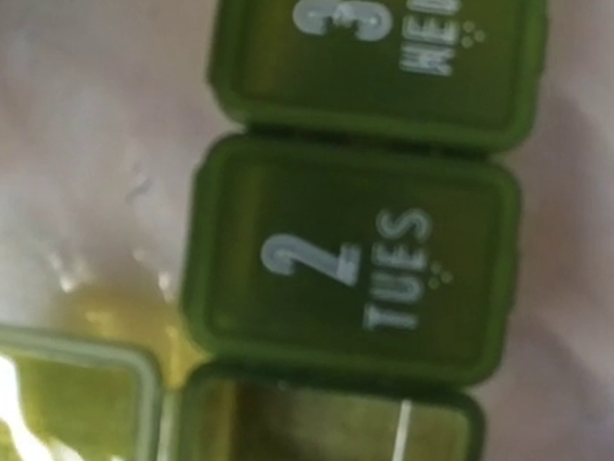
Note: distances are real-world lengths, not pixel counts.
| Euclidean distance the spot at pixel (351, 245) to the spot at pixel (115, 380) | 3.8 centimeters |
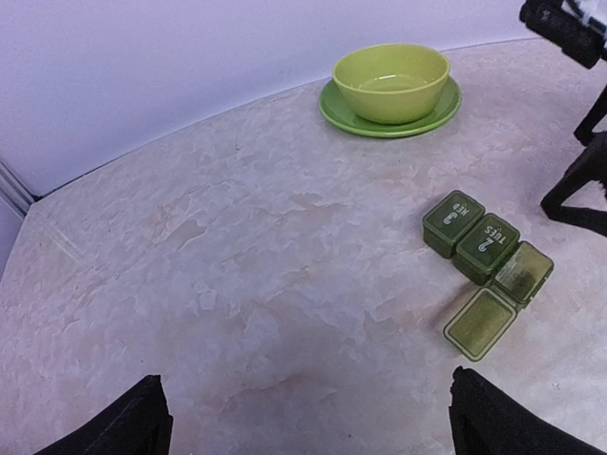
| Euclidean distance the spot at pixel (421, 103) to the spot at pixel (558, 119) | 16.5 centimeters |
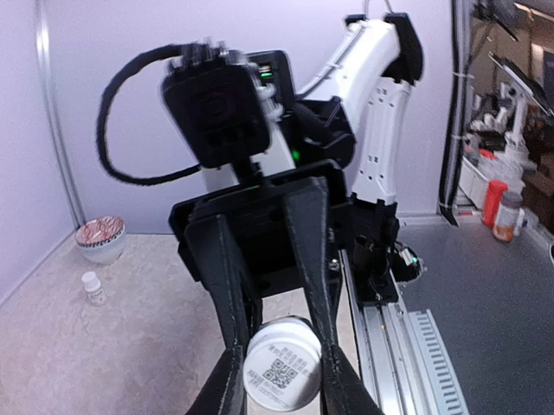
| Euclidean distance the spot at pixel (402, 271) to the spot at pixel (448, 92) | 41.9 centimeters |
